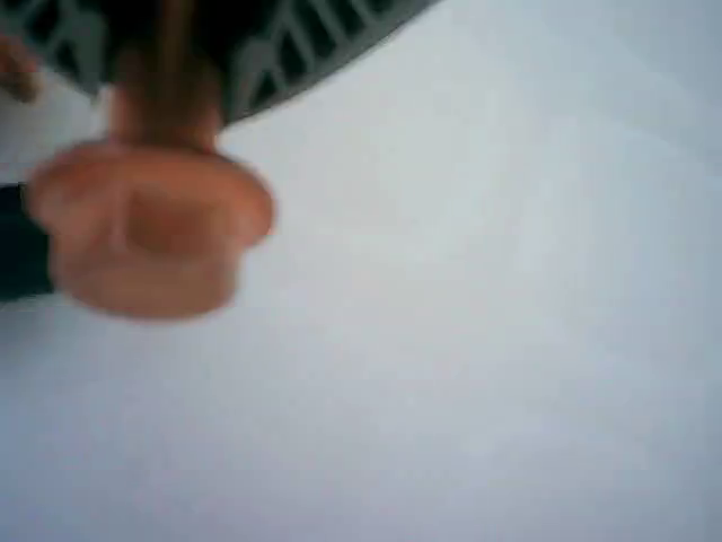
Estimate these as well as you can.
Query: Checking: how far is point (35, 305) from my camera right now?
[A] 50.7 centimeters
[B] 23.5 centimeters
[C] 10.9 centimeters
[D] 109.5 centimeters
Result: B
